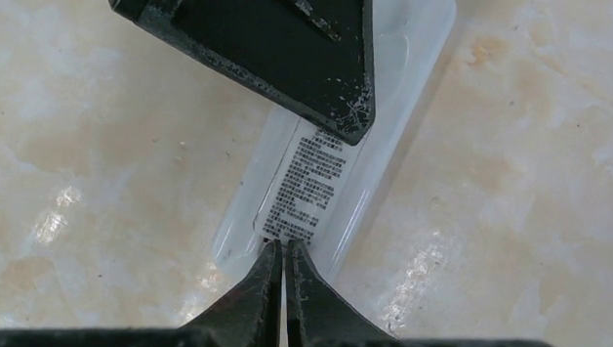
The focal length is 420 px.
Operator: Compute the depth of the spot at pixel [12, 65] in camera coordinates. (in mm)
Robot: The depth is 170 mm.
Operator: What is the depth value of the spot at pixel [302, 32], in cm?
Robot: It's roughly 10.7 cm from the lens.
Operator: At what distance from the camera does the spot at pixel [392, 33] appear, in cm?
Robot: 16.8 cm.
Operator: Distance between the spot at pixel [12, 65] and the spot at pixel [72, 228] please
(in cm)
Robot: It comes to 7.1 cm.
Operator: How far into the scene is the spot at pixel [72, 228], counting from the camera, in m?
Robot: Close to 0.170 m.
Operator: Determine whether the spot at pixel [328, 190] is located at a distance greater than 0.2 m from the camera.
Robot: no
